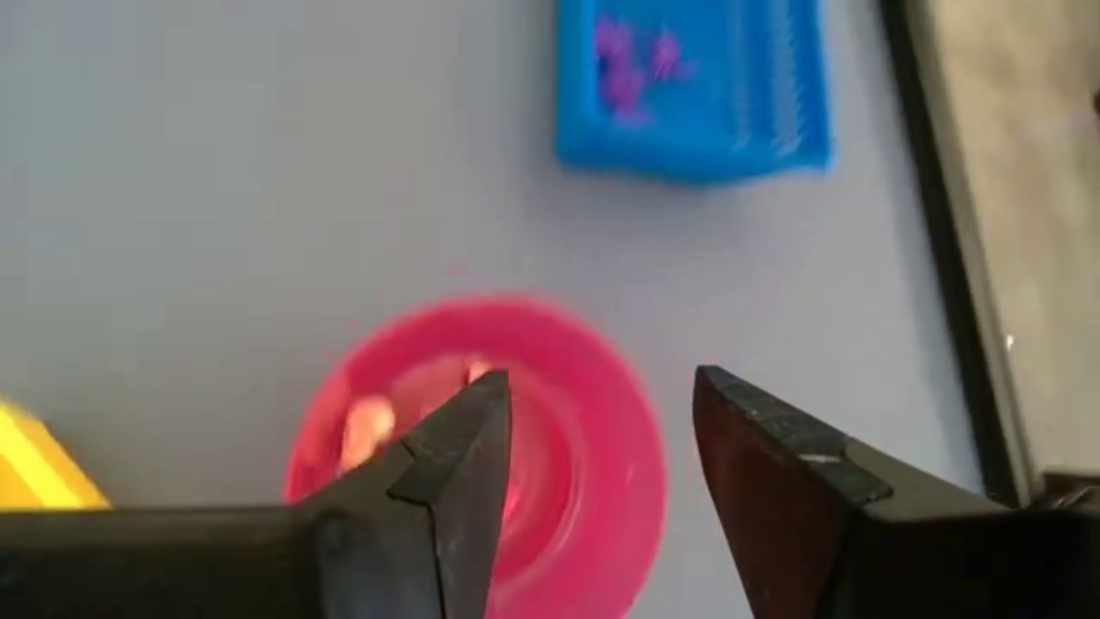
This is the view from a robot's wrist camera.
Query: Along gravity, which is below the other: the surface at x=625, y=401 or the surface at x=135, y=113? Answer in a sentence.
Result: The surface at x=135, y=113 is lower.
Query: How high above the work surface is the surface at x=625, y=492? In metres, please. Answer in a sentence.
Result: It's 0.027 metres up.
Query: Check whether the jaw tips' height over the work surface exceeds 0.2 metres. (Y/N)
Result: N
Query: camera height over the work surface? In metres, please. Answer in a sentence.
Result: It's 0.214 metres up.
